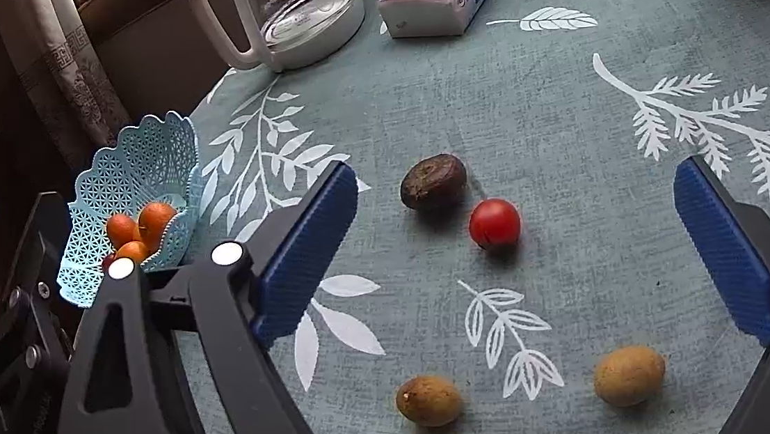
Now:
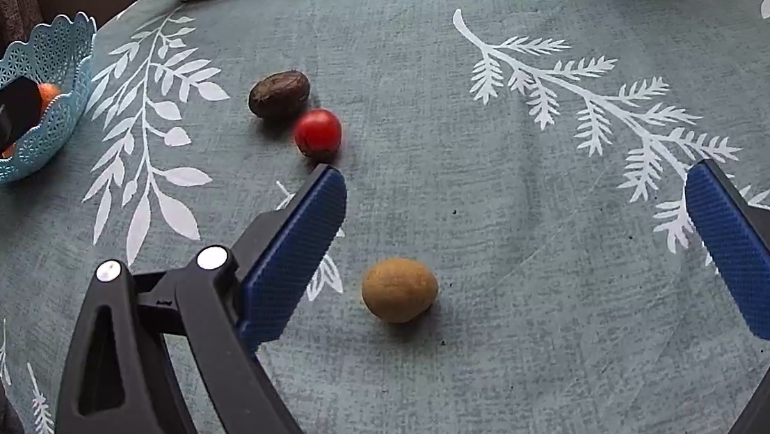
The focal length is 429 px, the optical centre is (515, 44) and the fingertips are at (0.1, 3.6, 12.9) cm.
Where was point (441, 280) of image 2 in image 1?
[662, 355]
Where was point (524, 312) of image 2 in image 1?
[742, 367]
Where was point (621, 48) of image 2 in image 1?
[767, 73]
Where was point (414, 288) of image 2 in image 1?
[651, 375]
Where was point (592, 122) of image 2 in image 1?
[764, 163]
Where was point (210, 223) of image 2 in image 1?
[392, 335]
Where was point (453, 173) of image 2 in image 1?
[646, 242]
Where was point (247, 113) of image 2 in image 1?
[398, 205]
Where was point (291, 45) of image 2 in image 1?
[424, 118]
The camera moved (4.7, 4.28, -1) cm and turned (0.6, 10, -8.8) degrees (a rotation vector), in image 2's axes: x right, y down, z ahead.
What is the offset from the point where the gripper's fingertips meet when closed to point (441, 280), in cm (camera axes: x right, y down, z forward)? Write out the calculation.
Match in image 1: (662, 355)
Lens distortion: too large to triangulate
Depth ≈ 15.7 cm
Right of the camera ≈ -3.1 cm
Down from the camera ≈ 9.8 cm
Offset = (right, down, depth) − fingertips = (-3.1, 9.8, 15.7) − (0.1, 3.6, 12.9) = (-3.2, 6.2, 2.8) cm
Between the fingers? no
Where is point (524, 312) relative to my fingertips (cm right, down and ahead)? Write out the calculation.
Match in image 1: (742, 367)
Lens distortion: too large to triangulate
Depth ≈ 14.3 cm
Right of the camera ≈ 0.3 cm
Down from the camera ≈ 10.4 cm
Offset = (right, down, depth) − fingertips = (0.3, 10.4, 14.3) − (0.1, 3.6, 12.9) = (0.2, 6.8, 1.4) cm
Between the fingers? no
